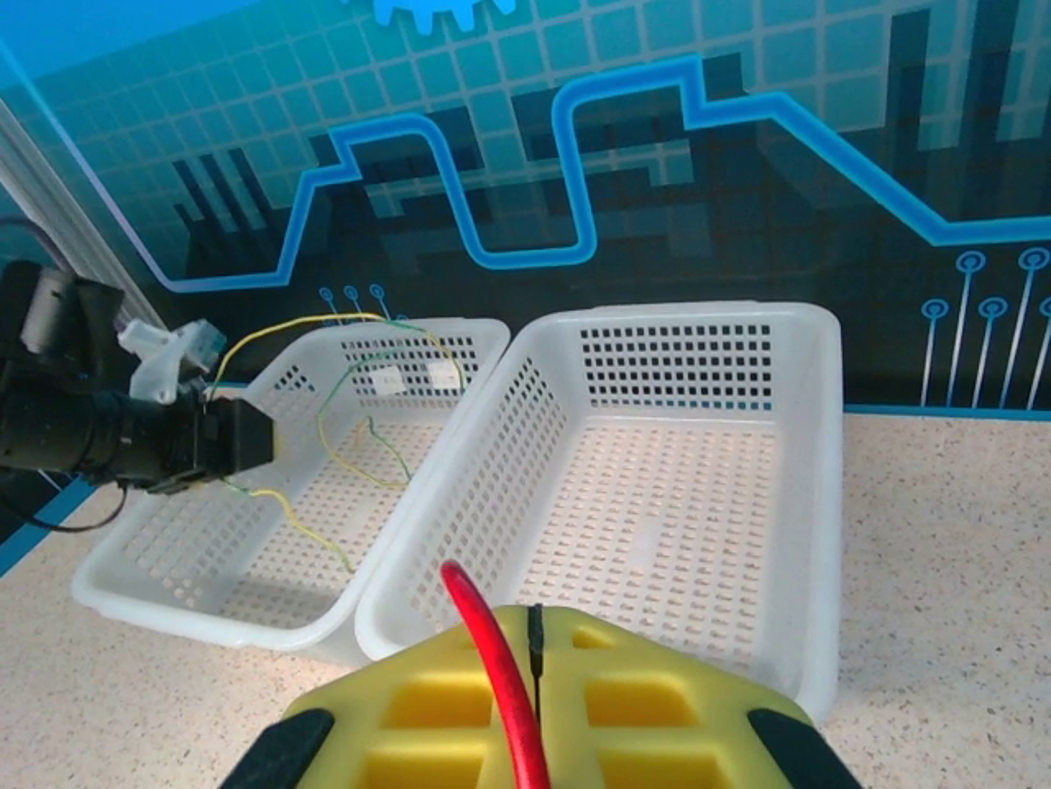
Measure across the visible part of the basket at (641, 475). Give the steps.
Actual size ≈ 26.3 cm
Edges: (440, 462), (839, 515)
Size in pixels = √((839 − 440)² + (515 − 462)²) = 403 px
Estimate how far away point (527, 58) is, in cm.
47.9
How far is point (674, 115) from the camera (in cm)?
46.7
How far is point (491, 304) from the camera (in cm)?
64.6
